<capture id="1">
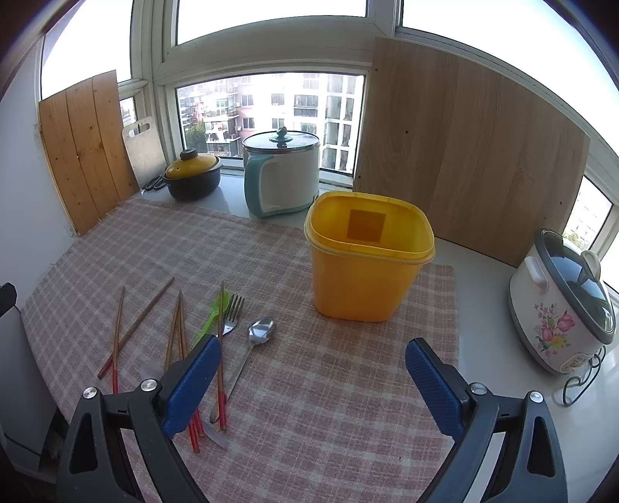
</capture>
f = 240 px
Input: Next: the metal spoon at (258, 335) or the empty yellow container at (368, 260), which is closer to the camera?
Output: The empty yellow container is closer to the camera.
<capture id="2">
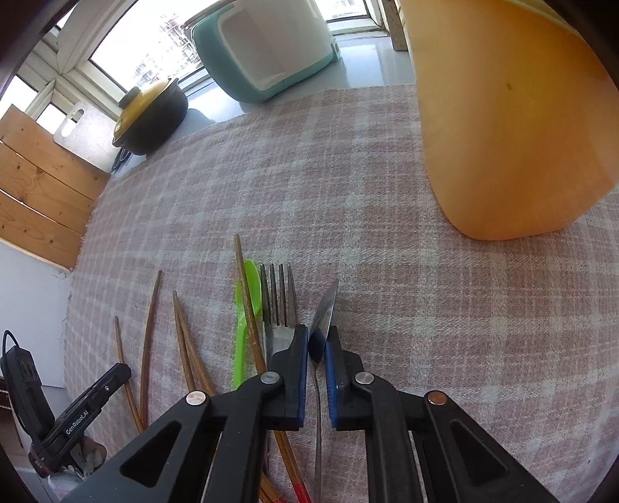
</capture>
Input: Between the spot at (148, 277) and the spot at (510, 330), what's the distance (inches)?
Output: Close to 12.3in.
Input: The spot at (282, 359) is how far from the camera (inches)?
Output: It's roughly 3.7in from the lens.
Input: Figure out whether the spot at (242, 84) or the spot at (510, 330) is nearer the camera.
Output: The spot at (510, 330) is closest.
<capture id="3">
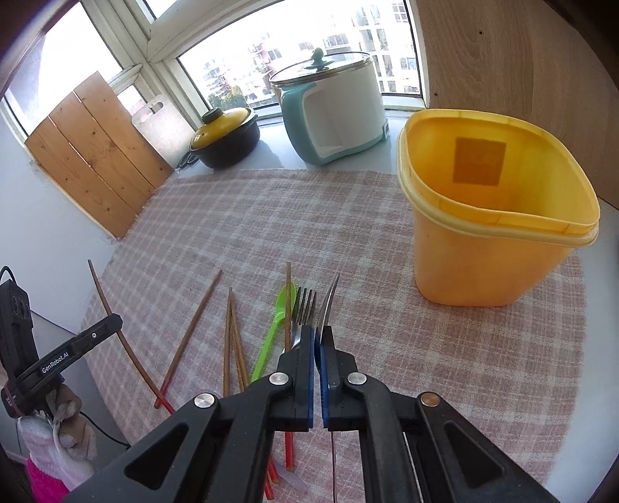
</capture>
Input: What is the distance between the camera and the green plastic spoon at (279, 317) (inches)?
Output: Maybe 9.6in.
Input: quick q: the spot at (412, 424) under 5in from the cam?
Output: yes
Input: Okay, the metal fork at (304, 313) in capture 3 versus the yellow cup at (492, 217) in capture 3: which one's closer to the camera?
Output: The yellow cup is in front.
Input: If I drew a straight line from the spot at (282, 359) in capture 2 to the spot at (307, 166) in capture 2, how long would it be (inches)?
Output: About 5.7in apart.
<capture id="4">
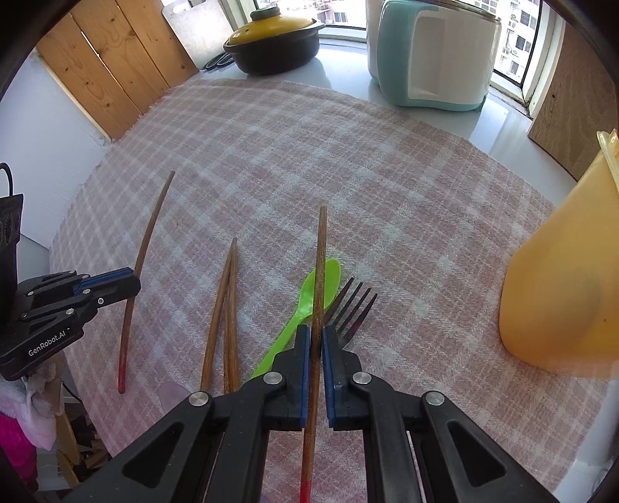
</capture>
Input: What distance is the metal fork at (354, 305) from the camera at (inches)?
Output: The depth is 6.2in.
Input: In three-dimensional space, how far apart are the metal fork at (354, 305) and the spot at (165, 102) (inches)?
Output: I'd say 21.6in.
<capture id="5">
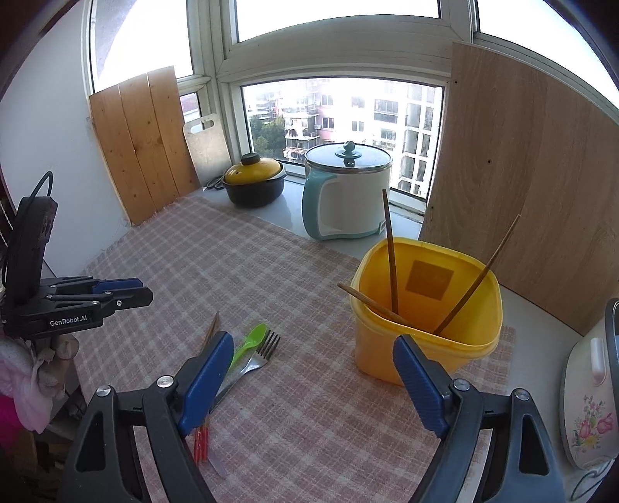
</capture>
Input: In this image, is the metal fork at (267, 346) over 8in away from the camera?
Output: yes
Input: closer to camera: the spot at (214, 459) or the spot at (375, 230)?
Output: The spot at (214, 459) is closer.
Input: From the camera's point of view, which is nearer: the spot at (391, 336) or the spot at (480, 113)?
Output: The spot at (391, 336) is closer.
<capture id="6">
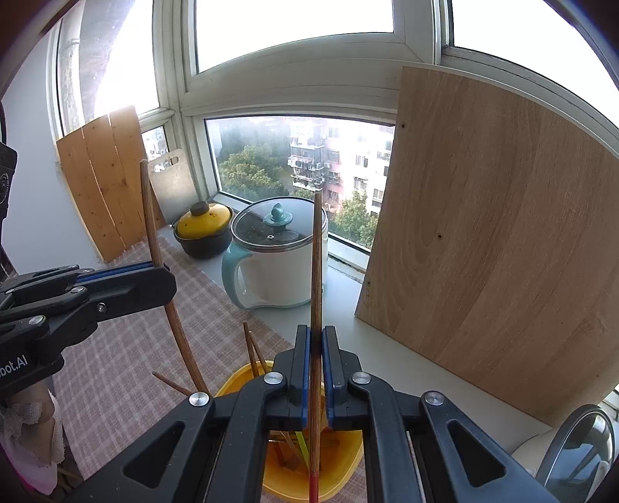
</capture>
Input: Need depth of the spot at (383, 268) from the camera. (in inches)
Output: I'd estimate 13.7in.
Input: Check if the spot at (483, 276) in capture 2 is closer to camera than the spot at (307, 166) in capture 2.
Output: yes
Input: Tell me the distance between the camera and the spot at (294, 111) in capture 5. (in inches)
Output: 23.1in, roughly.
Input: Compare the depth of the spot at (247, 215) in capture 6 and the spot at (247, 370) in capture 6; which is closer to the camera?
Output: The nearer one is the spot at (247, 370) in capture 6.
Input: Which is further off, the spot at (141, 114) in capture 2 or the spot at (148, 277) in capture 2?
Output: The spot at (141, 114) in capture 2, by depth.
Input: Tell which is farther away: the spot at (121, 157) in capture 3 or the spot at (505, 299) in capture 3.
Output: I think the spot at (121, 157) in capture 3.
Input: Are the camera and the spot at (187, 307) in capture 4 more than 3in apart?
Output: yes
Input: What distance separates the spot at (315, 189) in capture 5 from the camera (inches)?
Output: It's roughly 14.6in from the lens.
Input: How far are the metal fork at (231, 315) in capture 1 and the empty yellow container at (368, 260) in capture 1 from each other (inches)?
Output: Just about 8.2in.
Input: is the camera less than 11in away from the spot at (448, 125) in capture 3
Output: yes
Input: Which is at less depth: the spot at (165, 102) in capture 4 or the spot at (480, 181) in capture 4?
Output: The spot at (480, 181) in capture 4.
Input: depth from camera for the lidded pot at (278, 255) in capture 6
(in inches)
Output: That's 14.1in.
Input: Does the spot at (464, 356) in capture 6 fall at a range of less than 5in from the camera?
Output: no
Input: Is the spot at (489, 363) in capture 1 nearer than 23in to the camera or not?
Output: yes
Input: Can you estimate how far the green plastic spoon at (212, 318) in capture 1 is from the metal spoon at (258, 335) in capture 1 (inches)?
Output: 2.9in
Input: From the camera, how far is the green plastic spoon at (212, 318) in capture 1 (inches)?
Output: 12.3in from the camera.
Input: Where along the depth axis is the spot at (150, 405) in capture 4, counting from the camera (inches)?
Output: About 6.2in.
